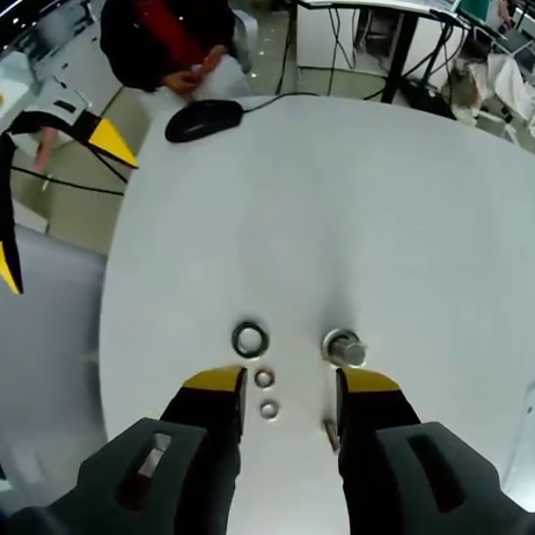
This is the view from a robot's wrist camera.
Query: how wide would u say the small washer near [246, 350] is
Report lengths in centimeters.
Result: 3.4 centimetres
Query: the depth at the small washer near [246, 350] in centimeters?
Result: 21.5 centimetres
